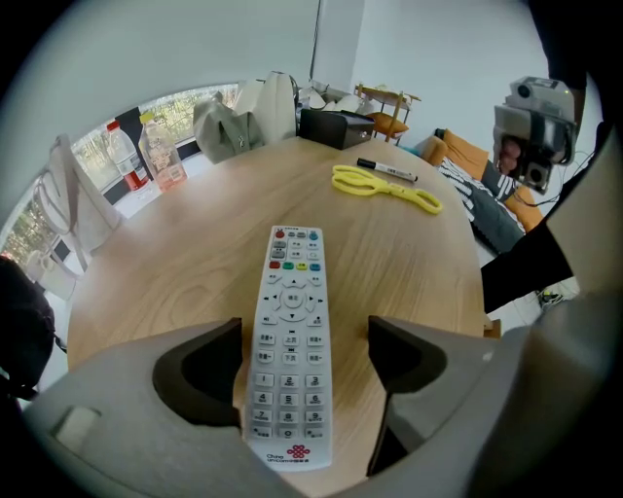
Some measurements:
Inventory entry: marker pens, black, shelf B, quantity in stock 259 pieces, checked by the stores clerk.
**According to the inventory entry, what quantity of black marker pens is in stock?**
259 pieces

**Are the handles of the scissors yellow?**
Yes, they are.

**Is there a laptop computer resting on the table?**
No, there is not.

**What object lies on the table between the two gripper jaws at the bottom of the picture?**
A white remote control

**Farther one, the spot at (278, 218) or the remote @ (290, 321)?**
spot at (278, 218)

